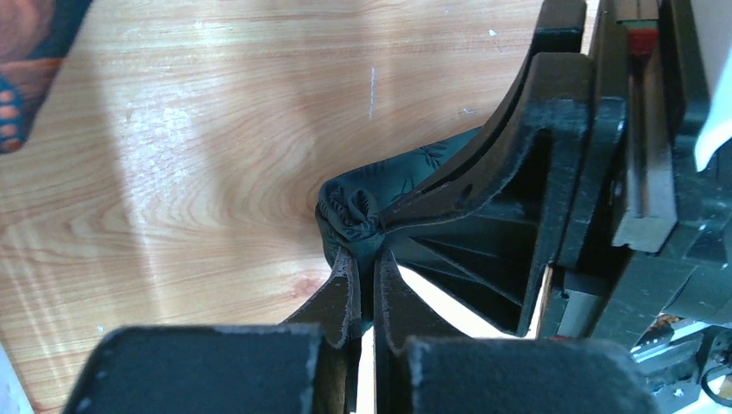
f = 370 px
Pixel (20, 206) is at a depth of 142 millimetres.
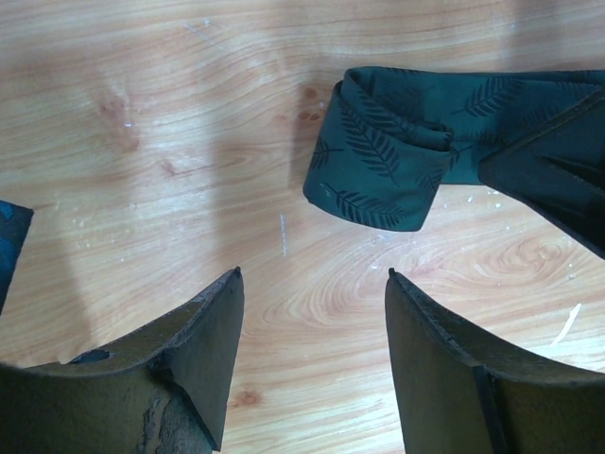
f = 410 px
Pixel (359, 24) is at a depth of 194 millimetres.
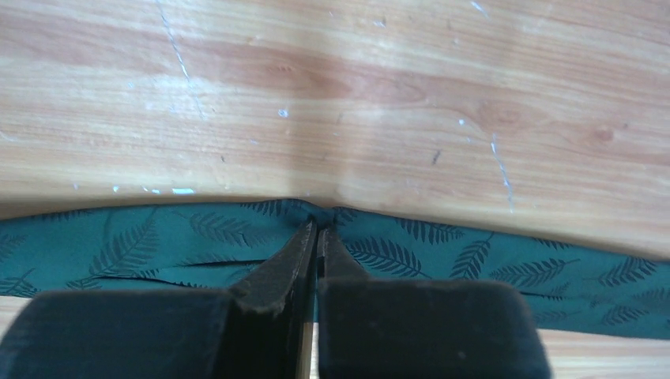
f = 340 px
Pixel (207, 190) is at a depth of 140 millimetres.
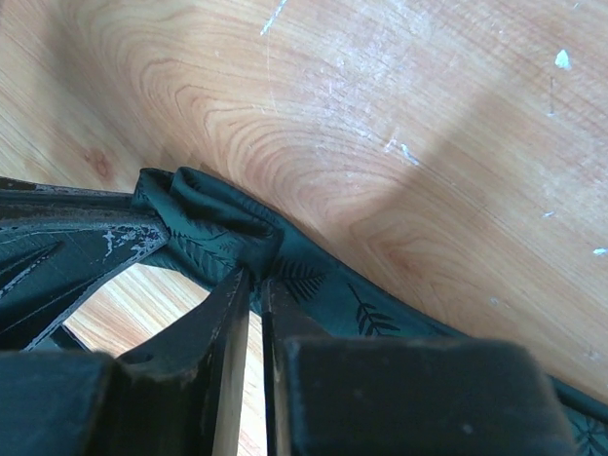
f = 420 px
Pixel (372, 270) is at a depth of 137 millimetres.
